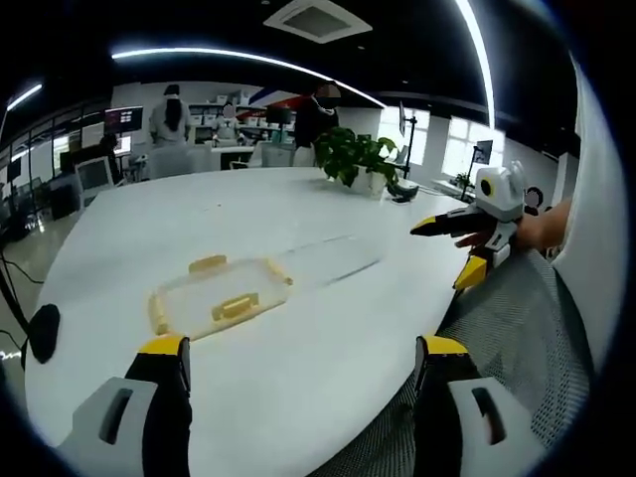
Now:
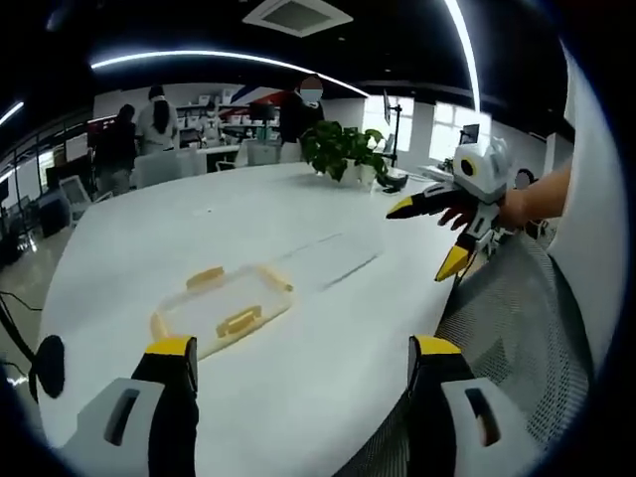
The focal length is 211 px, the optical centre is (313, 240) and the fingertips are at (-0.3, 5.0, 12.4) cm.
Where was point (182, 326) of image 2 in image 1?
[180, 307]
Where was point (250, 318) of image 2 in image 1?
[247, 305]
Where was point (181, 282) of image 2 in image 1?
[183, 266]
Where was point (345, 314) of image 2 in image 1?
[344, 311]
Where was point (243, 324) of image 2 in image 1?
[240, 310]
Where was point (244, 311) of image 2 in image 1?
[241, 297]
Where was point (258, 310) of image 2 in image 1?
[255, 297]
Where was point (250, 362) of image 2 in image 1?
[243, 347]
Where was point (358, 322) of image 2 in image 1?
[356, 320]
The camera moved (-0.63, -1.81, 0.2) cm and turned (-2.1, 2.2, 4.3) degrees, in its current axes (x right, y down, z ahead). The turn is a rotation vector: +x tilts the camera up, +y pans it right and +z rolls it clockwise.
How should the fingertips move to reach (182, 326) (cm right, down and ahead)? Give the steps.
Same point in image 1: (180, 307)
Lens distortion: too large to triangulate
Depth ≈ 21.8 cm
Right of the camera ≈ -16.9 cm
Down from the camera ≈ 11.0 cm
From the fingertips = (right, down, depth) - fingertips = (-16.9, 11.0, 21.8) - (-0.3, 5.0, 12.4) = (-16.6, 6.0, 9.4) cm
Between the fingers? no
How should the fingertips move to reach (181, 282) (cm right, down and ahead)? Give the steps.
Same point in image 1: (183, 266)
Lens distortion: too large to triangulate
Depth ≈ 28.6 cm
Right of the camera ≈ -21.3 cm
Down from the camera ≈ 6.7 cm
From the fingertips = (right, down, depth) - fingertips = (-21.3, 6.7, 28.6) - (-0.3, 5.0, 12.4) = (-21.0, 1.7, 16.2) cm
Between the fingers? no
